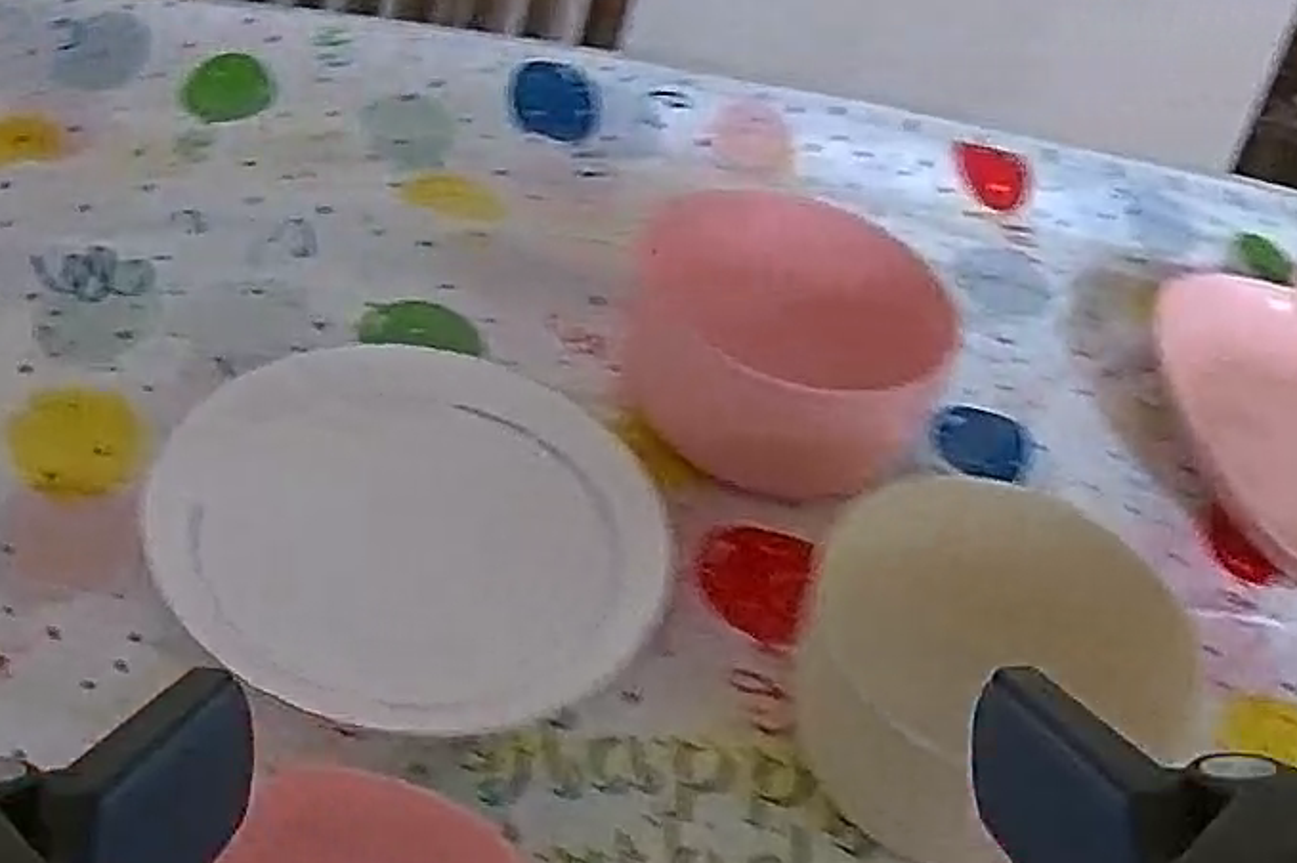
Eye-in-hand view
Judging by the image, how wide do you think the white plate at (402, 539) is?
158 mm

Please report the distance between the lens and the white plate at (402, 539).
416 mm

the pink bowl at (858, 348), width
101 mm

